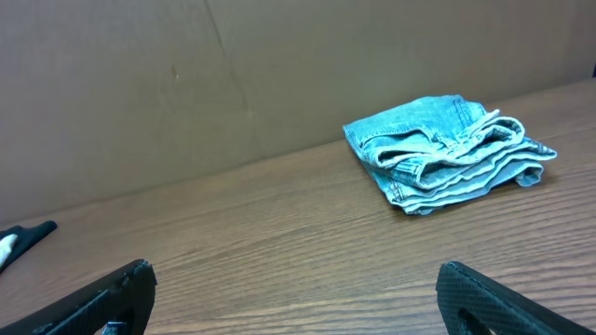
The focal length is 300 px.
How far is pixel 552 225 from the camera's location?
301 millimetres

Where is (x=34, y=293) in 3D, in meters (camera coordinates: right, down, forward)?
(-0.394, 0.193, 0.453)

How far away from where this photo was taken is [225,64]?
0.546 m

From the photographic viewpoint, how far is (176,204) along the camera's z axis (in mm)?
584

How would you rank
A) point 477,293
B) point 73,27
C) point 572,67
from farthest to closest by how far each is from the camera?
point 572,67 > point 73,27 > point 477,293

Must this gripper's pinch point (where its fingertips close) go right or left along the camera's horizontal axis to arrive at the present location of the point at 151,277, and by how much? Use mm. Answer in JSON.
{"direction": "left", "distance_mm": 45}

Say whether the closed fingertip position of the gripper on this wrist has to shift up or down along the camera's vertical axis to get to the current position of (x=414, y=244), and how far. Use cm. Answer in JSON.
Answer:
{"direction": "down", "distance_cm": 5.1}

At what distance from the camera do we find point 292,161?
60.6 centimetres

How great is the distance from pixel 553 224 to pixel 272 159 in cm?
46.8

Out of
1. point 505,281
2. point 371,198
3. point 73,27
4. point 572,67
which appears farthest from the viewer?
point 572,67

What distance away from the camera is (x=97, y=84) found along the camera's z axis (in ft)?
1.832

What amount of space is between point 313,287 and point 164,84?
0.455m

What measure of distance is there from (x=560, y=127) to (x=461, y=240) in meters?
0.289

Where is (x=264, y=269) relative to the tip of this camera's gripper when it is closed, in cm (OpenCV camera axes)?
(-3.7, 8.9, 26.8)

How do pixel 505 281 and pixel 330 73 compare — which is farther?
pixel 330 73

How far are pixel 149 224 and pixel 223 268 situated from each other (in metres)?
0.234

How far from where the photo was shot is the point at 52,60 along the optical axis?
1.752ft

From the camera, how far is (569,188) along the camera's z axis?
1.109ft

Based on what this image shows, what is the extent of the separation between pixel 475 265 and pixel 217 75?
19.36 inches

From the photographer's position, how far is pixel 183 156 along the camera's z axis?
646mm

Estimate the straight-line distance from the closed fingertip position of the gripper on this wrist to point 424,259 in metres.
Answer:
0.260

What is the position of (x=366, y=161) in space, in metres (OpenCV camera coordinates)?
(0.106, -0.007, 0.449)

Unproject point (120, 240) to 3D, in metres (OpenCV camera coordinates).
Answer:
(-0.303, 0.129, 0.521)

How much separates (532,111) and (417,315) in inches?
17.85

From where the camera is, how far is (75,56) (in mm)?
530

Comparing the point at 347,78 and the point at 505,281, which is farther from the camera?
the point at 347,78

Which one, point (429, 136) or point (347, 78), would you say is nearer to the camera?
point (429, 136)
